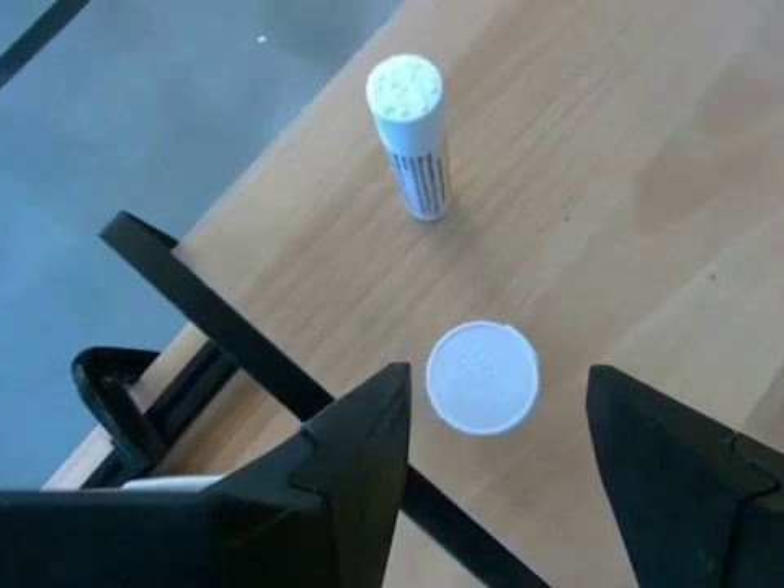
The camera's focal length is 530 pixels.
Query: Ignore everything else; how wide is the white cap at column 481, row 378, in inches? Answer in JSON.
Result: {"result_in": 1}
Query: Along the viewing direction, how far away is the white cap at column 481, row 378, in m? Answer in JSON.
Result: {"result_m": 0.12}
